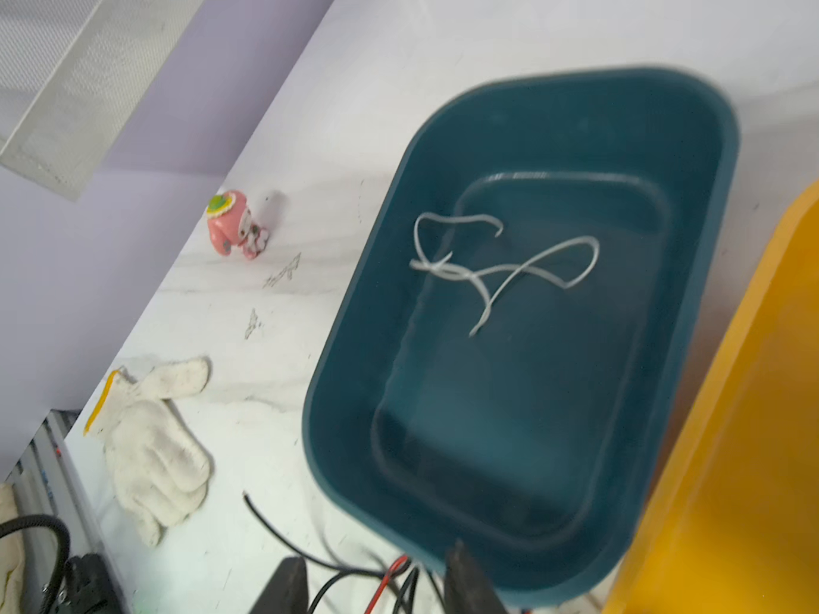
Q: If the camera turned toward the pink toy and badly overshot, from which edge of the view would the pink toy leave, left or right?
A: right
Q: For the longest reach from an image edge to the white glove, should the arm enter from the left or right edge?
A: right
